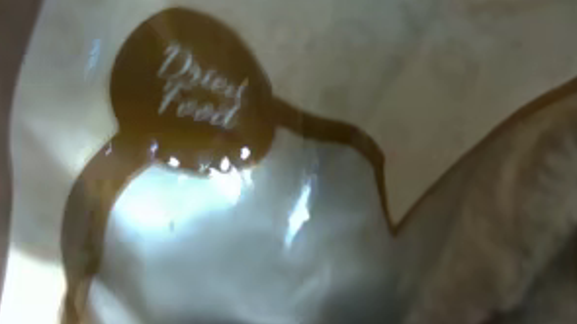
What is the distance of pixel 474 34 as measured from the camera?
0.238ft

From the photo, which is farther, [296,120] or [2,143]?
[2,143]

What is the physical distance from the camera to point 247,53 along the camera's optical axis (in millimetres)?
85

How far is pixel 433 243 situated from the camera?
0.078m

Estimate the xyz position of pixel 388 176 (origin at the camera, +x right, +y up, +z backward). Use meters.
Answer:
(0.013, -0.002, -0.082)

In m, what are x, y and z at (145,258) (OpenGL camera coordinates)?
(-0.021, -0.015, -0.102)

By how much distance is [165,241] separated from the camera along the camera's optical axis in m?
0.099

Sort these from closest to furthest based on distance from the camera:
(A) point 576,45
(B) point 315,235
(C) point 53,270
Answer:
(A) point 576,45 < (B) point 315,235 < (C) point 53,270

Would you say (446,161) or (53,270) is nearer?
(446,161)

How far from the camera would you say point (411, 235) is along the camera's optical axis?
8.0cm

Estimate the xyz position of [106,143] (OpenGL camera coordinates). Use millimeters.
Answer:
(-26, 3, -98)

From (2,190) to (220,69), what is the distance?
4.7 cm

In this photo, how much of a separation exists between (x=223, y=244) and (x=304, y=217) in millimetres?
14

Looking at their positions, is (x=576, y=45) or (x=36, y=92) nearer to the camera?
(x=576, y=45)

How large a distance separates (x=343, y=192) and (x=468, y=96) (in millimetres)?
22

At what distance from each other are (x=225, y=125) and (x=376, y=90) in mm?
22

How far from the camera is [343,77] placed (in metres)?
0.081

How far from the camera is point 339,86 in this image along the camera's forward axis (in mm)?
82

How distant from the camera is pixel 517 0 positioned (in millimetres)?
70

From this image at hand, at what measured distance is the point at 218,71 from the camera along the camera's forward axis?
0.087 meters

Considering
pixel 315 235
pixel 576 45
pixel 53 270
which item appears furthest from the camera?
pixel 53 270

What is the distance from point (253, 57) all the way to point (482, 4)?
3.0 centimetres
